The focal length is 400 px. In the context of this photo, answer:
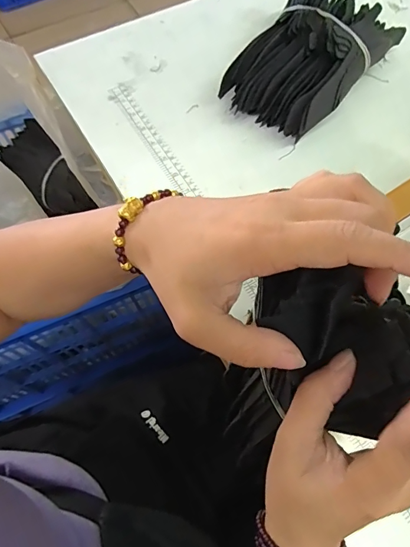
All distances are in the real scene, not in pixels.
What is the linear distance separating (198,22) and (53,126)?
0.749ft

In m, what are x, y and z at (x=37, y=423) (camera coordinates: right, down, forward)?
(-0.186, 0.172, 0.480)

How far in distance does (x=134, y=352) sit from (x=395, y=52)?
670 mm

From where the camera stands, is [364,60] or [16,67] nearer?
[364,60]

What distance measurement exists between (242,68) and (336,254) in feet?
1.213

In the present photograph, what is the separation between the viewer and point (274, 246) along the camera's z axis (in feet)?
0.510

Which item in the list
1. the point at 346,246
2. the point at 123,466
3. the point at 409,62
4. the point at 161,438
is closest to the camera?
the point at 346,246

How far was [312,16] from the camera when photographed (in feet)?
1.377

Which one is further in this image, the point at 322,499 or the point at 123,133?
the point at 123,133

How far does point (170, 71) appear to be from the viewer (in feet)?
1.699

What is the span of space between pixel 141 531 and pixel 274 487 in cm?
21.9

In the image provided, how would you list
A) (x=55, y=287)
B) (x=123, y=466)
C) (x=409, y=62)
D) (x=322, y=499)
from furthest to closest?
(x=409, y=62)
(x=123, y=466)
(x=55, y=287)
(x=322, y=499)

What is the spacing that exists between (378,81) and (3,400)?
809 millimetres

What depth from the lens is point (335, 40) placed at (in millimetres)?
411

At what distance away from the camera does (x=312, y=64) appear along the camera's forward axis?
0.438 meters

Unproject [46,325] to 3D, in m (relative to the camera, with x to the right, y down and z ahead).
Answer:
(-0.207, 0.072, 0.574)

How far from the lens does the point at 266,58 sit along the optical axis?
443mm

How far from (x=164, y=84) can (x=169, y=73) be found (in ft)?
0.062

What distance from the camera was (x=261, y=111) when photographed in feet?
1.509

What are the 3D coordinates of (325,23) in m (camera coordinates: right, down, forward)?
(0.129, -0.260, 0.419)

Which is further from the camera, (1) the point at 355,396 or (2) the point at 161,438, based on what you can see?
(2) the point at 161,438

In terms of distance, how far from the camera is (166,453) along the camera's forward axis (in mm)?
444

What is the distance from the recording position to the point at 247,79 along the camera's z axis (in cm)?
44.8
